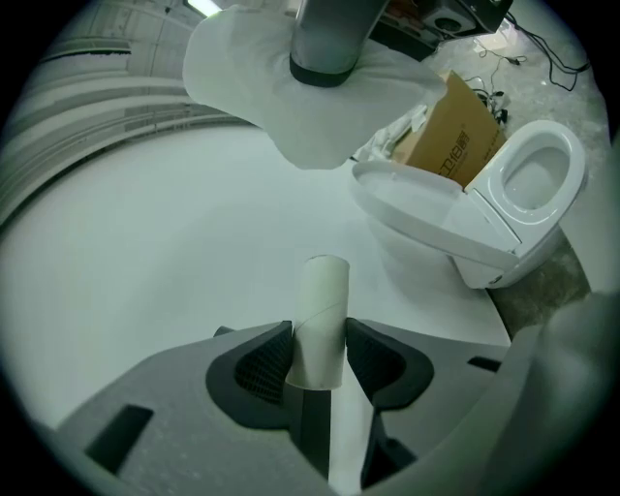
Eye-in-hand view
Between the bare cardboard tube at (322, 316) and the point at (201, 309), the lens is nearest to the bare cardboard tube at (322, 316).
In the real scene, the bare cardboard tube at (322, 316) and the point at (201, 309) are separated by 16.3 cm, point to point.
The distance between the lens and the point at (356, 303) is 23.8 cm.
